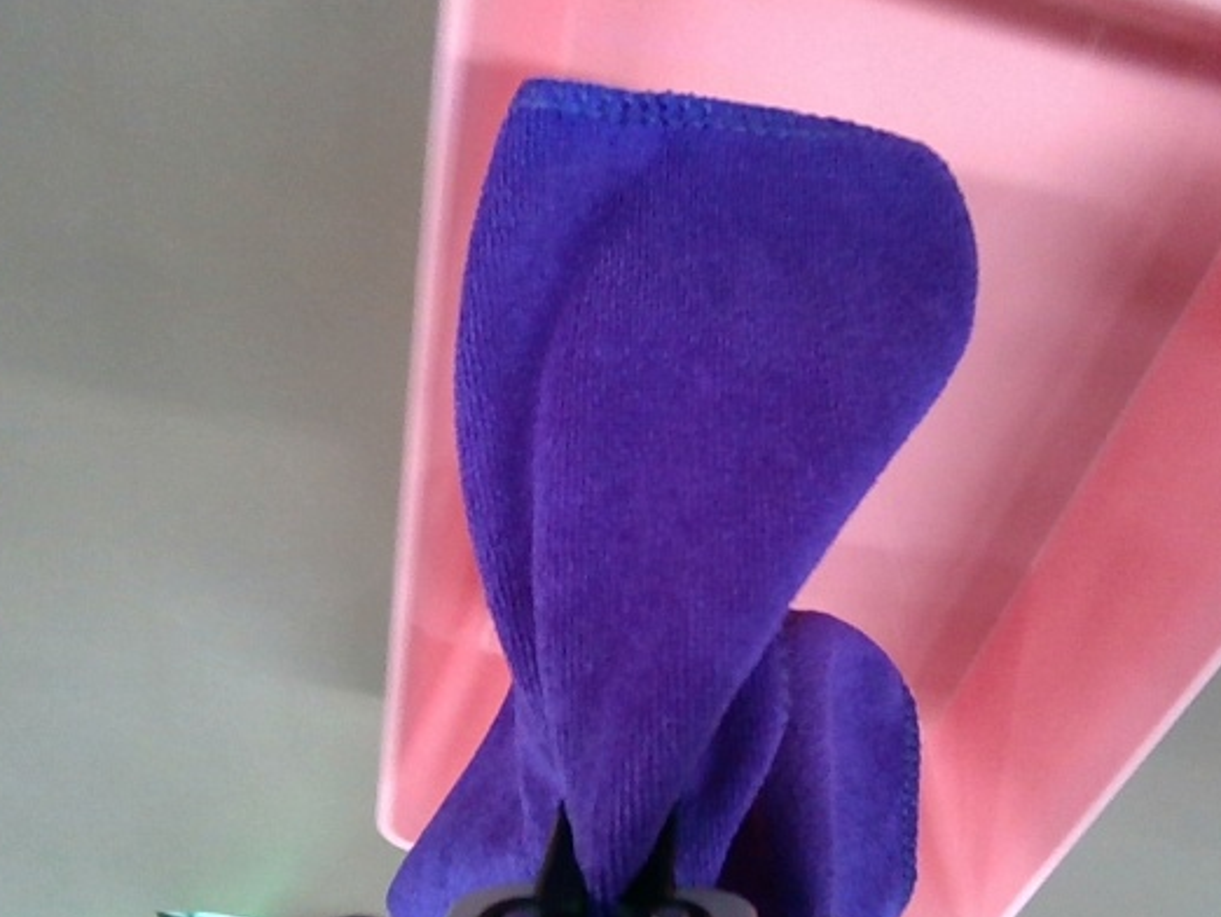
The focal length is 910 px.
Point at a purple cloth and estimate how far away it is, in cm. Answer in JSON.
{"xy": [719, 291], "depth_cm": 15.5}
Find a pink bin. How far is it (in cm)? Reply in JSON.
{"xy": [1182, 150], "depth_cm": 27.5}
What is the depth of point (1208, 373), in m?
0.29
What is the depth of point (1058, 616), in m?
0.34
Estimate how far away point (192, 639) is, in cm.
41.5
